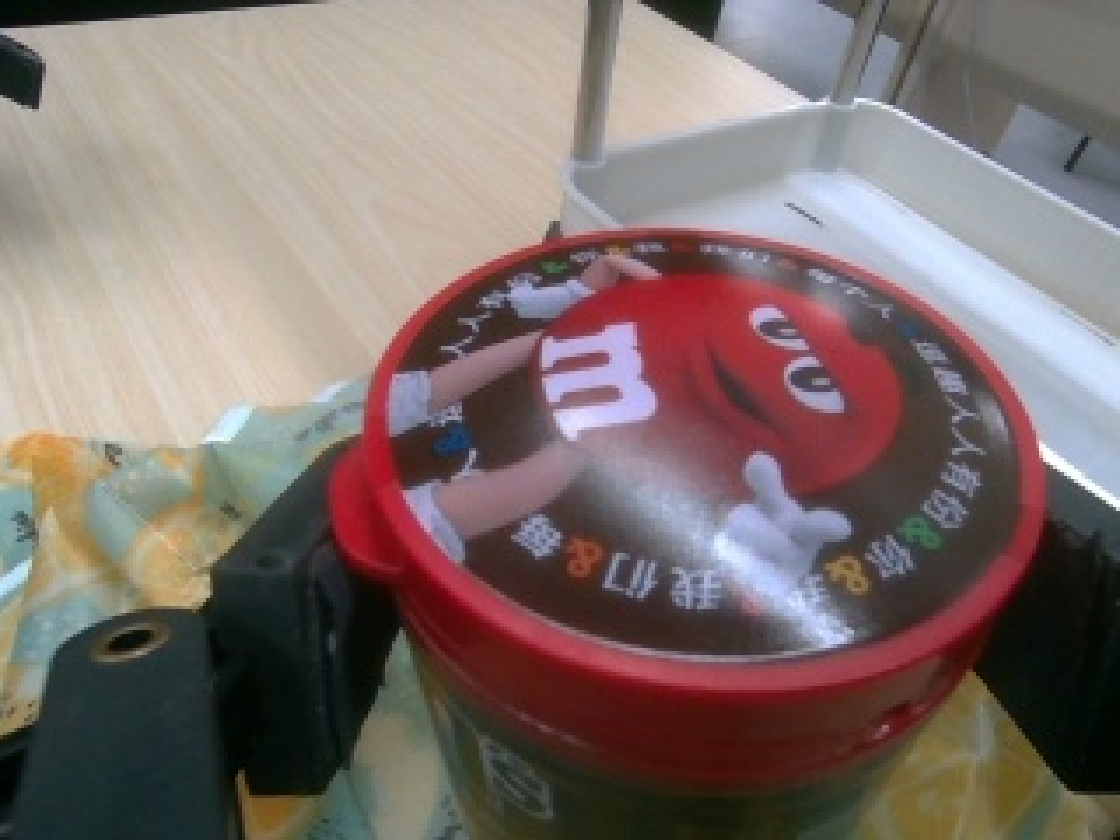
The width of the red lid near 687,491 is 6.3 centimeters.
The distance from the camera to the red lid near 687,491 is 7.0 centimeters.
